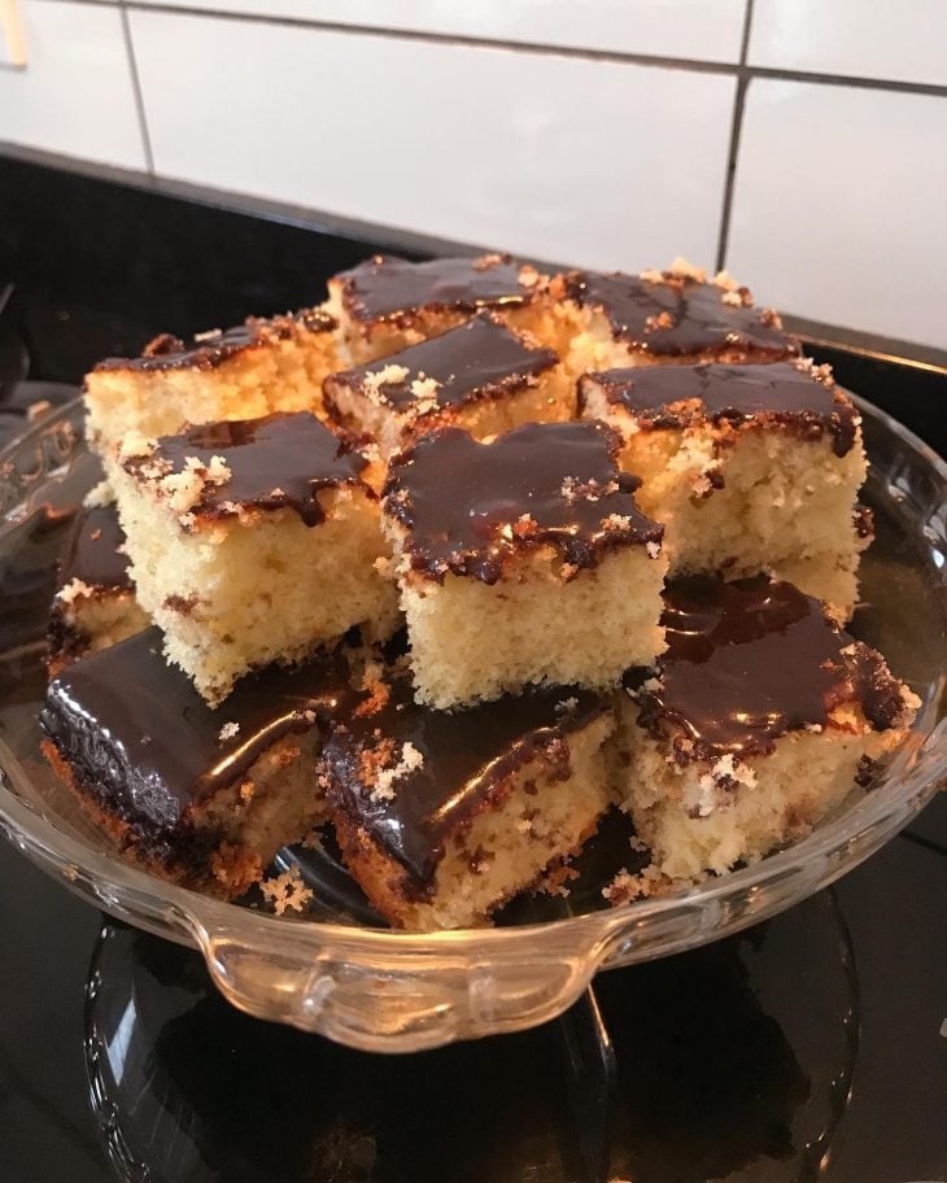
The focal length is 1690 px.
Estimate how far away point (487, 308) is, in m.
0.468
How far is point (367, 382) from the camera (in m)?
0.437
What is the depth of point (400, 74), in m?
0.551
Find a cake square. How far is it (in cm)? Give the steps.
Location: (193, 758)
Endpoints: (43, 727), (323, 797)
Apparent span = sqrt((323 - 43)^2 + (797 - 727)^2) = 289 px
Physical span ≈ 6.7 cm
Depth = focal length * physical span / apparent span = 1690 * 6.7 / 289 = 39.2 cm
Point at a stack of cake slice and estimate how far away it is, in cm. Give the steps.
Location: (505, 573)
Endpoints: (51, 625), (868, 541)
Apparent span = sqrt((868 - 51)^2 + (625 - 541)^2) = 821 px
Physical span ≈ 19.4 cm
Depth = focal length * physical span / apparent span = 1690 * 19.4 / 821 = 39.9 cm
